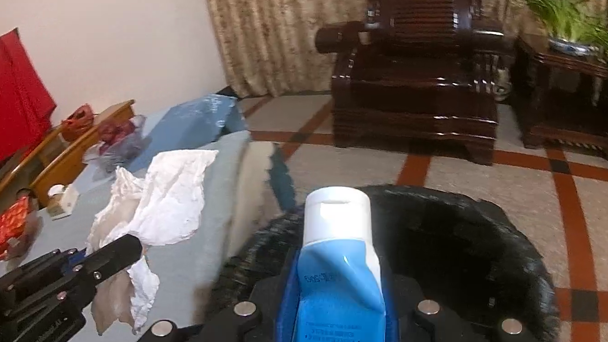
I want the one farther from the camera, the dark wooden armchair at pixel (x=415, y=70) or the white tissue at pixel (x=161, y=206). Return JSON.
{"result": "dark wooden armchair"}
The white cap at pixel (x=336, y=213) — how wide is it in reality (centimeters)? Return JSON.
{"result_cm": 2.7}
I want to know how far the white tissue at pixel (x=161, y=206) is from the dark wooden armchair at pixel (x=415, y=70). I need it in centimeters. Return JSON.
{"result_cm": 133.2}
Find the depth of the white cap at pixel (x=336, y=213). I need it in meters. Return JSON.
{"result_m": 0.108}
